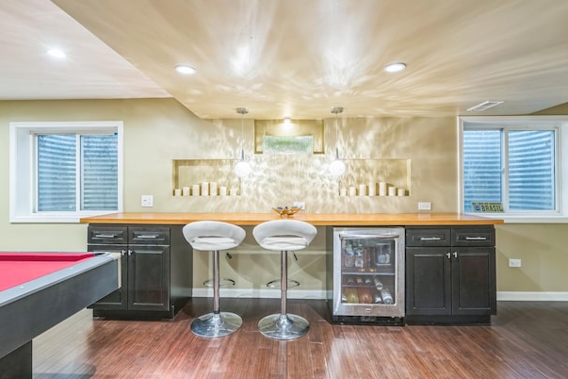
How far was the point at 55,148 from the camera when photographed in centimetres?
351

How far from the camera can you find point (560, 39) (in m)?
1.61

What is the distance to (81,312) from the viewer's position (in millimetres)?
2777

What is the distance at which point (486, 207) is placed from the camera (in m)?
3.44

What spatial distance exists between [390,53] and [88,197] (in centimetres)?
364

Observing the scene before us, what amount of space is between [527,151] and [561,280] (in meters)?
1.49

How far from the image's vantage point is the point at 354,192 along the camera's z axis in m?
3.32

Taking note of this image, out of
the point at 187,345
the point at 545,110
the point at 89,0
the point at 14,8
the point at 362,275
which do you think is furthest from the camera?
the point at 545,110

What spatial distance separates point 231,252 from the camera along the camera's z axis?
10.8 ft

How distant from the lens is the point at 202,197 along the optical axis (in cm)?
331

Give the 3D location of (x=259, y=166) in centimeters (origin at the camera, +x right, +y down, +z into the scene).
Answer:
(-29, -27, 333)

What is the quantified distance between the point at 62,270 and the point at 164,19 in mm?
1309

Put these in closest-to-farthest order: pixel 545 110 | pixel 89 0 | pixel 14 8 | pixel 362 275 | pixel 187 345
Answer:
pixel 89 0 < pixel 14 8 < pixel 187 345 < pixel 362 275 < pixel 545 110

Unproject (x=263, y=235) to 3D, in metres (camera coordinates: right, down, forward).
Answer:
(-0.17, 0.37, 2.33)

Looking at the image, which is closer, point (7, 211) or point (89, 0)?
point (89, 0)

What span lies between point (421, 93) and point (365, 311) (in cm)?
196

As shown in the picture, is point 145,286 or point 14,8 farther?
point 145,286

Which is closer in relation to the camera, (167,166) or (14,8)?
(14,8)

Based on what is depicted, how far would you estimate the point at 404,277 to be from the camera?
2.58 metres

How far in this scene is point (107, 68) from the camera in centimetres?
240

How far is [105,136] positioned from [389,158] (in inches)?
135

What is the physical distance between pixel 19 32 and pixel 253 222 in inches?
83.1

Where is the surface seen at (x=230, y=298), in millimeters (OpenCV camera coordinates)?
(-612, 1234, 3253)
